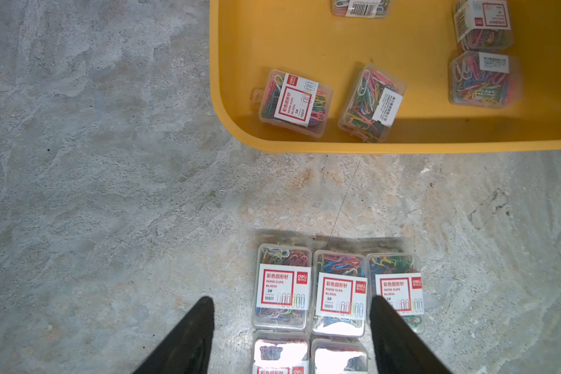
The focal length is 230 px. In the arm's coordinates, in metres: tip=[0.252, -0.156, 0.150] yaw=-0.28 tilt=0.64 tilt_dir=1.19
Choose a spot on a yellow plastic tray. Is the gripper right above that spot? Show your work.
Yellow plastic tray: pixel (273, 24)
Going straight down, the gripper lands at: (282, 256)
Error right in the image ≈ -0.010 m
Error up in the image ≈ 0.246 m
Image right, in the arm's axes = (cos(yaw), sin(yaw)) = (cos(-0.28), sin(-0.28)) = (0.961, -0.276)
Image up, in the arm's axes = (-sin(yaw), cos(yaw)) = (0.276, 0.961)
Move = error right × image right + error up × image up = -0.010 × (0.961, -0.276) + 0.246 × (0.276, 0.961) = (0.058, 0.239) m
New position = tip + move = (0.252, -0.156) + (0.058, 0.239) = (0.310, 0.083) m
Length of the move = √(0.058² + 0.239²) = 0.246 m
Lined up (within 0.02 m)? 0.246 ≥ 0.02, so no
